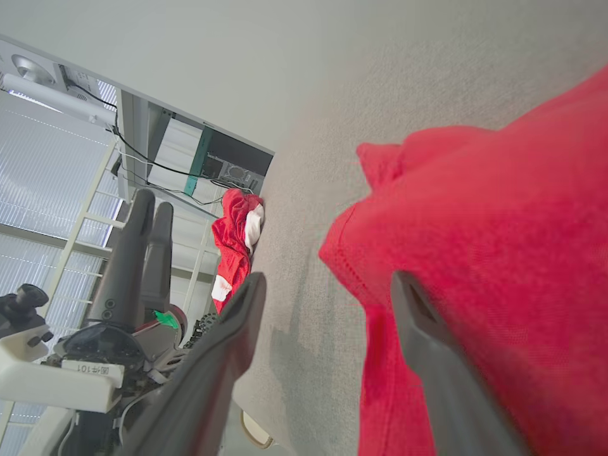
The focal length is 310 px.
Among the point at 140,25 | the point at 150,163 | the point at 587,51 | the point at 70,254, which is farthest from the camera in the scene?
the point at 70,254

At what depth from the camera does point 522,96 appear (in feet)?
0.412

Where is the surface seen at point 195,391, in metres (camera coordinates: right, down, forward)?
(-0.022, 0.033, 0.064)

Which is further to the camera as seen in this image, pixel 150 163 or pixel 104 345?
pixel 150 163

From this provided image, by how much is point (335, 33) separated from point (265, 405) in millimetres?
710

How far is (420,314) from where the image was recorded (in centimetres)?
8.3

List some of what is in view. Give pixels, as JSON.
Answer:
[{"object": "red cloth", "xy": [553, 253]}]

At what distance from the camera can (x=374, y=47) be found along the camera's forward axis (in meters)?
0.337

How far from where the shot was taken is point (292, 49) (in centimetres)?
72.8

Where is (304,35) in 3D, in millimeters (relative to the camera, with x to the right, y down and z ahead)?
(2, -428, 693)

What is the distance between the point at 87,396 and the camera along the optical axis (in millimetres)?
154

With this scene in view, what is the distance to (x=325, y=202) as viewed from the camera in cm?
27.6

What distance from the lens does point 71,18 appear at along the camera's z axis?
2.412 feet

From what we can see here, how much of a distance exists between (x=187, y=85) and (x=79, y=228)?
1.679m

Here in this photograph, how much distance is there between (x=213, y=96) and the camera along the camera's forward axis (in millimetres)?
902

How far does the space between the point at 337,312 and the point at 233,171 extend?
141.7 cm

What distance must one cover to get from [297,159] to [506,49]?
31.1cm

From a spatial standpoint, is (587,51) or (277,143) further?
(277,143)
